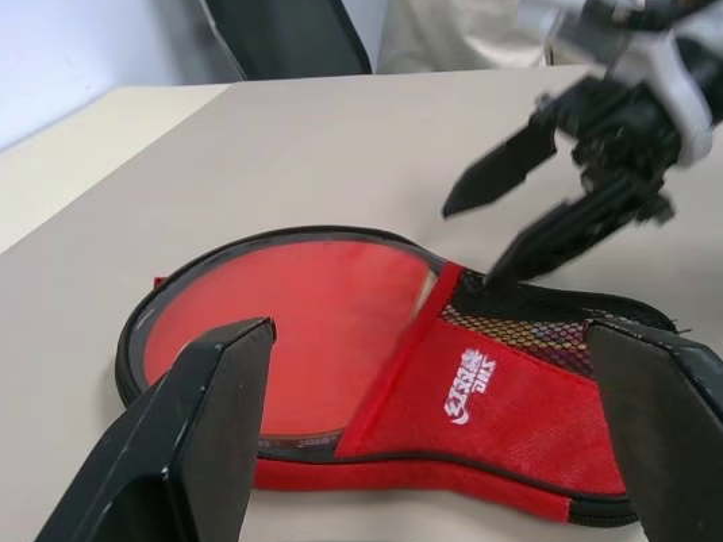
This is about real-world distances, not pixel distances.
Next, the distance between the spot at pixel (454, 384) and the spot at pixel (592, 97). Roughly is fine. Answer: 14 cm
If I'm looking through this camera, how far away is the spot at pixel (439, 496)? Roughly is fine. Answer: 20 cm
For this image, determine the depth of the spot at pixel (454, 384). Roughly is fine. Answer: 22 cm
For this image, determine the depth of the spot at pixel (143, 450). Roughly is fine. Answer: 6 cm
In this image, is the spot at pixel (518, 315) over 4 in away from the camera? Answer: yes
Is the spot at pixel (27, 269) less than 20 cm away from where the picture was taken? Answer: no
